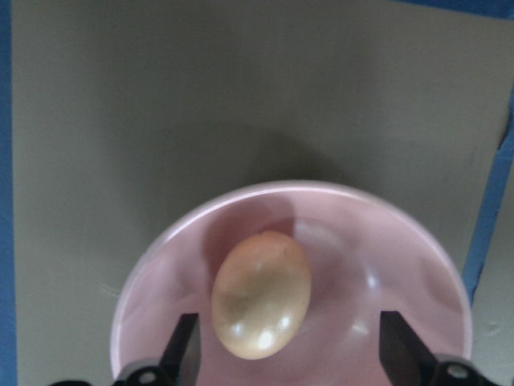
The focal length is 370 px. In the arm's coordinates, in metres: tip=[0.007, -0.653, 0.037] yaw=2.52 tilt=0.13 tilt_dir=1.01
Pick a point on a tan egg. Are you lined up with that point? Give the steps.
Tan egg: pixel (261, 293)
Going straight down, the gripper lands at: (287, 327)
Gap right in the image ≈ -0.011 m
Gap up in the image ≈ 0.018 m
Image right, in the arm's axes = (cos(yaw), sin(yaw)) = (cos(2.52), sin(2.52)) = (-0.813, 0.582)
Image up, in the arm's axes = (-sin(yaw), cos(yaw)) = (-0.582, -0.813)
Move = gap right × image right + gap up × image up = -0.011 × (-0.813, 0.582) + 0.018 × (-0.582, -0.813) = (-0.002, -0.021) m
Goal = tip + move = (0.007, -0.653) + (-0.002, -0.021) = (0.005, -0.674) m
Length of the move = √((-0.002)² + (-0.021)²) = 0.021 m
Lined up (within 0.02 m)? 0.021 ≥ 0.02, so no
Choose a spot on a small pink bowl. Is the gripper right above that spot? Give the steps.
Small pink bowl: pixel (386, 258)
Going straight down, the gripper lands at: (287, 327)
Gap right in the image ≈ 0.043 m
Gap up in the image ≈ 0.029 m
Image right, in the arm's axes = (cos(yaw), sin(yaw)) = (cos(2.52), sin(2.52)) = (-0.813, 0.582)
Image up, in the arm's axes = (-sin(yaw), cos(yaw)) = (-0.582, -0.813)
Move = gap right × image right + gap up × image up = 0.043 × (-0.813, 0.582) + 0.029 × (-0.582, -0.813) = (-0.052, 0.001) m
Goal = tip + move = (0.007, -0.653) + (-0.052, 0.001) = (-0.045, -0.652) m
Length of the move = √((-0.052)² + 0.001²) = 0.052 m
Lined up (within 0.02 m)? 0.052 ≥ 0.02, so no
